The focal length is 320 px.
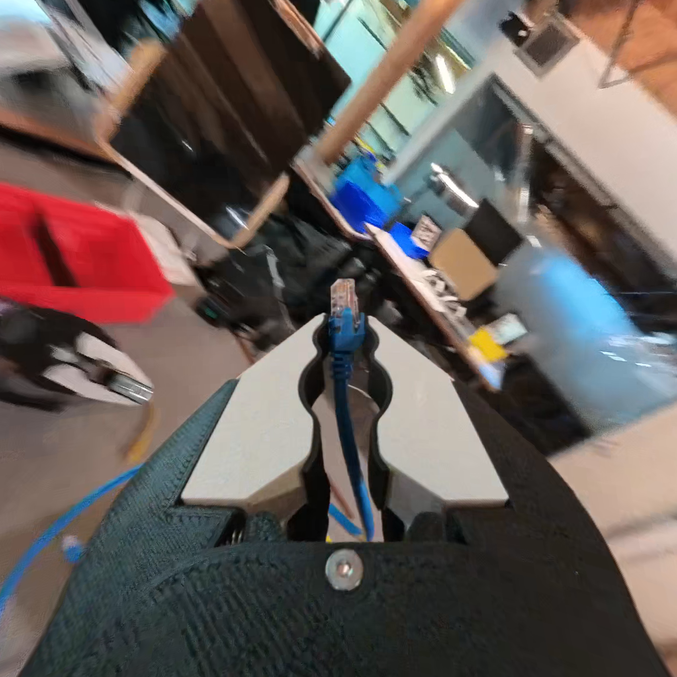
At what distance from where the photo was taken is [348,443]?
0.137 m

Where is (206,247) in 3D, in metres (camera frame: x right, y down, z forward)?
(-0.394, -0.271, 0.987)

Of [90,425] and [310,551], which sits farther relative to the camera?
[90,425]

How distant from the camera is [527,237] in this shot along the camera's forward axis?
3.569m

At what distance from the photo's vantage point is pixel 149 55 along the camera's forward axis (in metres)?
0.629

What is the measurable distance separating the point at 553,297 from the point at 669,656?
2.997 meters

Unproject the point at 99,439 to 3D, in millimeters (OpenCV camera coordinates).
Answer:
(-361, 155, 495)

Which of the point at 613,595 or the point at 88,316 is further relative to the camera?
the point at 88,316

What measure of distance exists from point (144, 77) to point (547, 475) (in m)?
0.880

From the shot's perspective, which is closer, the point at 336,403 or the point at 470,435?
the point at 470,435

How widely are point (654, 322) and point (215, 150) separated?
4.098 m

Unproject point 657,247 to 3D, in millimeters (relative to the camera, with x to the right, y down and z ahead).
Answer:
(3012, -855, 2959)

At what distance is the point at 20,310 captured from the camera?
333 millimetres

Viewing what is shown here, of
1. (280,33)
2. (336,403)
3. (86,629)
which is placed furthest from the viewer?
(280,33)

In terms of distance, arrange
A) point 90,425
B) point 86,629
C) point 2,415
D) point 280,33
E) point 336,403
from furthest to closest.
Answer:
point 280,33, point 90,425, point 2,415, point 336,403, point 86,629

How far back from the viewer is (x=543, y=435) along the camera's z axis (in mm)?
3616

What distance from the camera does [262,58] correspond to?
65.5cm

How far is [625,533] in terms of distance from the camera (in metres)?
3.263

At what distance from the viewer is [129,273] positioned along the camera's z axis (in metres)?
0.687

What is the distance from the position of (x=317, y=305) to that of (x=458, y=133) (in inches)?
113.91

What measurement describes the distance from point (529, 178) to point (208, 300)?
3.942 meters

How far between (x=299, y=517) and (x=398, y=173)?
4.226 m

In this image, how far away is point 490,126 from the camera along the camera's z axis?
3555 millimetres
